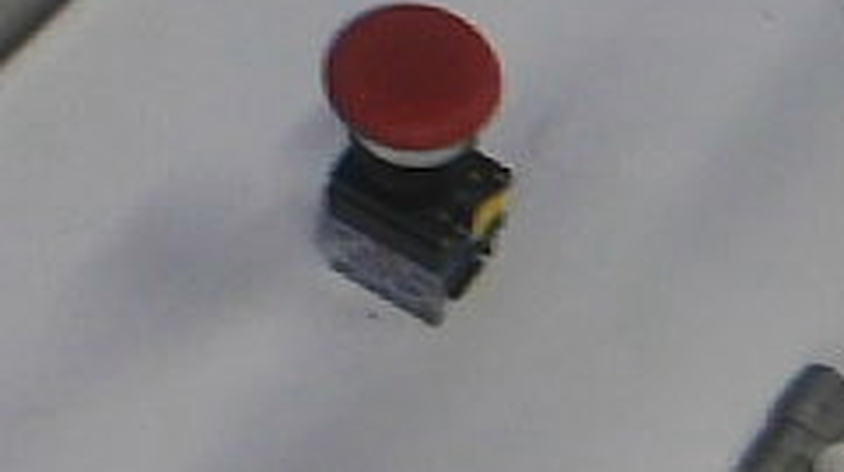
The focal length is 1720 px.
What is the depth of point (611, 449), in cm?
40.2
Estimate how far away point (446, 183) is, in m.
0.378
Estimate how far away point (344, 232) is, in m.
0.396
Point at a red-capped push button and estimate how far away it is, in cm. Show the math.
Pixel: (411, 75)
Opposite edges: (323, 80), (499, 80)
Size in pixels = 499 - 323 = 176 px
Actual size ≈ 3.5 cm
Distance = focal length * actual size / size in pixels = 1720 * 3.5 / 176 = 34.2 cm
